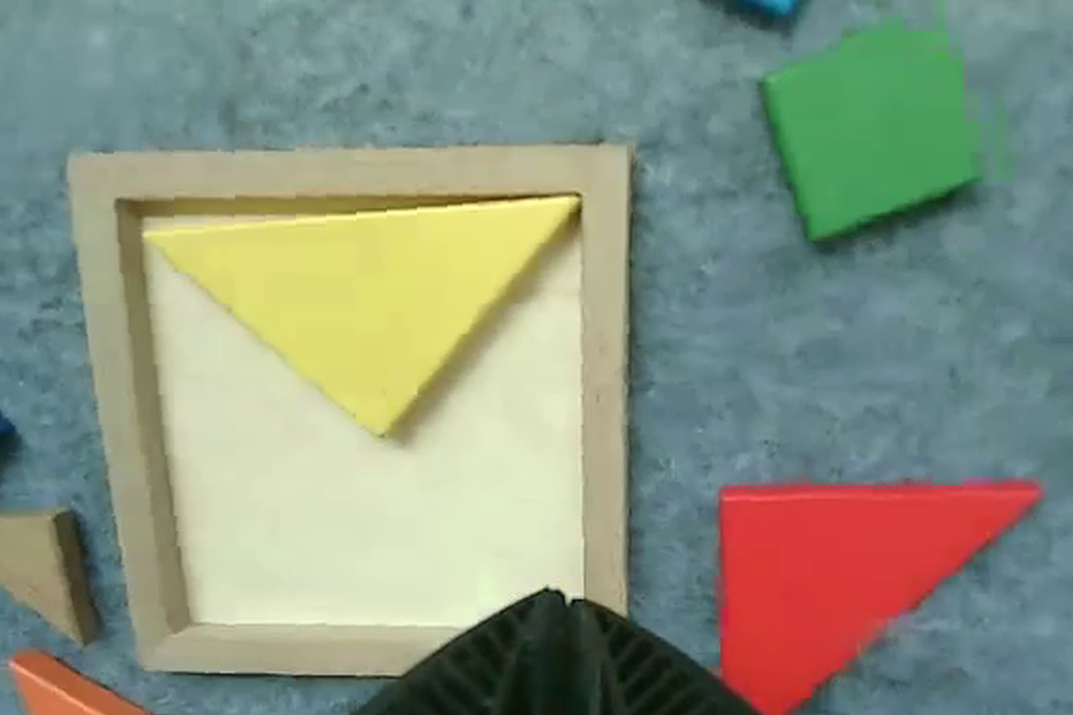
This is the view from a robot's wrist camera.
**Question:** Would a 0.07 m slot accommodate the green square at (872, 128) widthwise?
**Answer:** Yes.

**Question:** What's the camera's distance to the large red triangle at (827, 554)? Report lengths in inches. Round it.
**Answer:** Estimated at 7 in.

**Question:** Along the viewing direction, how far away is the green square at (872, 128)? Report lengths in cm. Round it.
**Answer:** The camera is 17 cm from the green square at (872, 128).

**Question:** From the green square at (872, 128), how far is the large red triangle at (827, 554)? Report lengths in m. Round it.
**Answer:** Estimated: 0.09 m.

